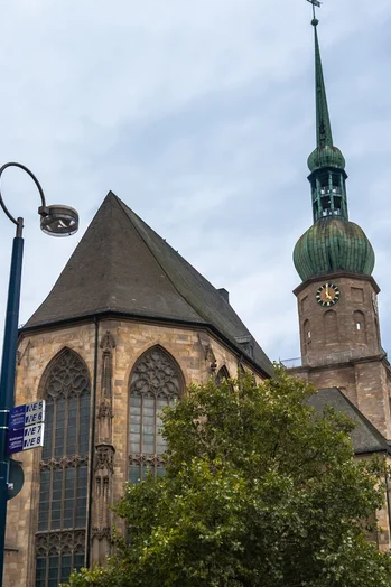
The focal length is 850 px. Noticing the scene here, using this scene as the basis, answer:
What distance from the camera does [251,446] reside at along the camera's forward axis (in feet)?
67.9

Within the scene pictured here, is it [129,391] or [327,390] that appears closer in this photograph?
[129,391]

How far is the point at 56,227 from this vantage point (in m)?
11.8

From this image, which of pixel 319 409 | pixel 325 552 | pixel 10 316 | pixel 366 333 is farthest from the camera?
pixel 366 333

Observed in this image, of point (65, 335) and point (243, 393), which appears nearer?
point (243, 393)

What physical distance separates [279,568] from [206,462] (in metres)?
2.78

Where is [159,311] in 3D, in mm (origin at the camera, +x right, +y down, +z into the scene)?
(-1134, 585, 27035)

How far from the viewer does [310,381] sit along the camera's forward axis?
1801 inches

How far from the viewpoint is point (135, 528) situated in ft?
66.4

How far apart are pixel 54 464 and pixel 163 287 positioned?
715 cm

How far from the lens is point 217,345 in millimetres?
28369

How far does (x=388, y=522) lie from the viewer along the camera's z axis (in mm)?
33012

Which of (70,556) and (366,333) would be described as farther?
(366,333)

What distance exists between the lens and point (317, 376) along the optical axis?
46.5m

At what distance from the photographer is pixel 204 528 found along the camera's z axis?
55.7 feet

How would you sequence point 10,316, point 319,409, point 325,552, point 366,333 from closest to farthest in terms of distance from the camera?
point 10,316 < point 325,552 < point 319,409 < point 366,333

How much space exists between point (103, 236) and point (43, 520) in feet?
34.8

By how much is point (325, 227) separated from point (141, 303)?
24708 mm

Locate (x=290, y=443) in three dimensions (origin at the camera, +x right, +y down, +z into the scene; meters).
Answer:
(2.33, 3.65, 20.82)

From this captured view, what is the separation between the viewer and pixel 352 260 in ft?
161

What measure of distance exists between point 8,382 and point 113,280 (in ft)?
57.1

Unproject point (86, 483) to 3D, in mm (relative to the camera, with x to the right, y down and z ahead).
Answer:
(-3093, 5405, 24296)

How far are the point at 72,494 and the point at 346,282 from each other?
90.9 feet
